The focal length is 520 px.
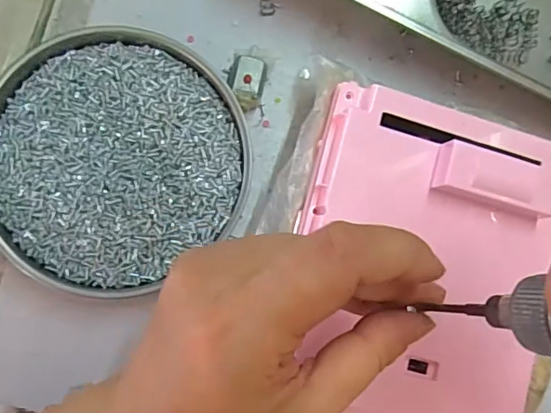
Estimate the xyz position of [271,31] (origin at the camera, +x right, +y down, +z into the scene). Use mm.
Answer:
(-2, -102, 304)

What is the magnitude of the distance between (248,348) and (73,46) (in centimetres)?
20.6

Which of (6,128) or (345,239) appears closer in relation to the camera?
(345,239)

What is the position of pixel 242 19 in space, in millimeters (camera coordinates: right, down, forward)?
(-19, -108, 303)

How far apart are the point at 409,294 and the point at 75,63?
20.6cm

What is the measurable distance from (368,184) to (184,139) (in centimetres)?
10.3

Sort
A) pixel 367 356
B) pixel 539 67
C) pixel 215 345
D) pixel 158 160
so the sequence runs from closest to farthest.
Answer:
pixel 215 345 → pixel 367 356 → pixel 158 160 → pixel 539 67

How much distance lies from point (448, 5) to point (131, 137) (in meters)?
0.199

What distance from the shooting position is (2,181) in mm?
266

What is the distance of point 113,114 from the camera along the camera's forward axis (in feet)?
0.920

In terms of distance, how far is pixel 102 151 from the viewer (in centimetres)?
27.7

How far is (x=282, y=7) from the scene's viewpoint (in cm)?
30.4

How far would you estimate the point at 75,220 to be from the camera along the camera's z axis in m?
0.267

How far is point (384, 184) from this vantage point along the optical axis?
0.817 ft

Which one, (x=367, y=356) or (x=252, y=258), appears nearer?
(x=252, y=258)

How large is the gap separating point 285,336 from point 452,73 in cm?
23.0

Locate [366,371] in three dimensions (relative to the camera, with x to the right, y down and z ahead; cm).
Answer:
(3.1, 5.6, 17.9)

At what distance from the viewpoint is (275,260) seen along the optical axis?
150 mm

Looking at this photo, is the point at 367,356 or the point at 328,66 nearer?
the point at 367,356

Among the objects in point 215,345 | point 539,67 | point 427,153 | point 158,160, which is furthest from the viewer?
point 539,67

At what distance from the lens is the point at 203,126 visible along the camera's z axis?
0.922 feet

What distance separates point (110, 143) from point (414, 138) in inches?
6.20

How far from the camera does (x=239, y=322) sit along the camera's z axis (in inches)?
5.71
